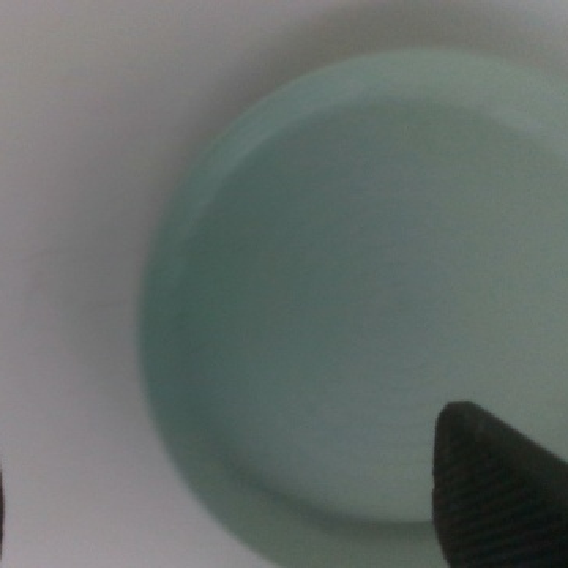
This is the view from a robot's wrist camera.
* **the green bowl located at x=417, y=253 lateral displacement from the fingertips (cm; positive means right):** +7
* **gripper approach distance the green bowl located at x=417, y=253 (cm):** 13
